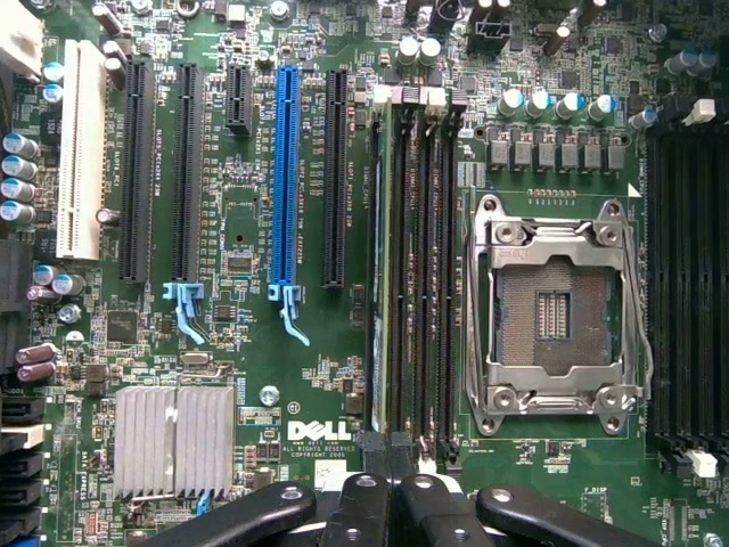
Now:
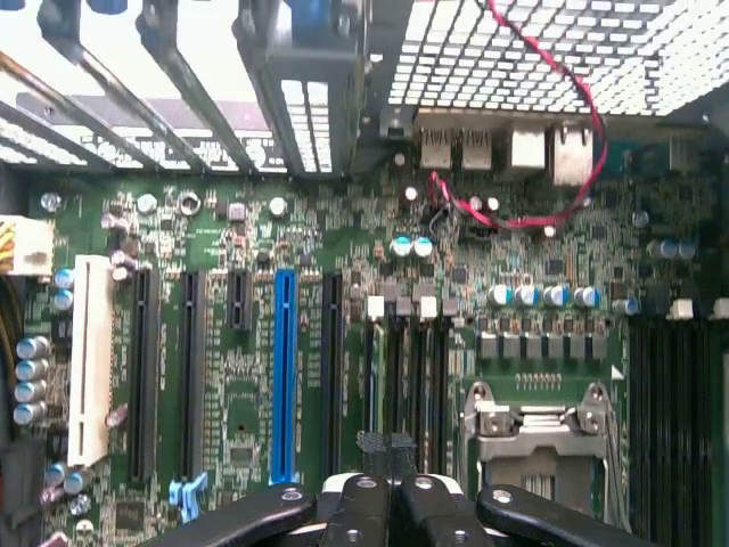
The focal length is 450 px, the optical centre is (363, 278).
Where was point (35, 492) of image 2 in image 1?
[23, 289]
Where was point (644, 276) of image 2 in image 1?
[661, 92]
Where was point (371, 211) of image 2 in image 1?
[377, 18]
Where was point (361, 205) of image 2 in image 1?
[366, 12]
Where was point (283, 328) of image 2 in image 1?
[284, 126]
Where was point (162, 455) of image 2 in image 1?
[156, 265]
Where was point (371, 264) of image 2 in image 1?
[377, 72]
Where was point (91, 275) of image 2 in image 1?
[82, 63]
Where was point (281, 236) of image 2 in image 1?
[283, 41]
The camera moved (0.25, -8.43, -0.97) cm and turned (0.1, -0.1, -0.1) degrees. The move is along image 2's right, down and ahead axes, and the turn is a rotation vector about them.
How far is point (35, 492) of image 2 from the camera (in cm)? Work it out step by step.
Same point in image 1: (23, 289)
Lens distortion: small
With the camera's turn undone = (23, 289) rotated by (-0.1, 0.1, 0.1) degrees = (24, 289)
Disparity in y = 289 - 492 = -203 px
Pixels from centre = 289 - 278 = 11 px
Depth = (focal length * move down - pixels from centre * move ahead) / disparity = (450 * (-8.43) - 11 * (-0.97)) / (-203) = (-3793.5 - (-10.67)) / (-203) = -3782.83 / (-203) = 18.6 cm
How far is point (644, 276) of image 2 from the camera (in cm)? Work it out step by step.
Same point in image 1: (661, 92)
Lens distortion: small
With the camera's turn undone = (661, 92) rotated by (-0.1, 0.1, 0.1) degrees = (662, 93)
Disparity in y = 93 - 276 = -183 px
Pixels from centre = 93 - 278 = -185 px
Depth = (focal length * move down - pixels from centre * move ahead) / disparity = (450 * (-8.43) - (-185) * (-0.97)) / (-183) = (-3793.5 - 179.45) / (-183) = -3972.95 / (-183) = 21.7 cm
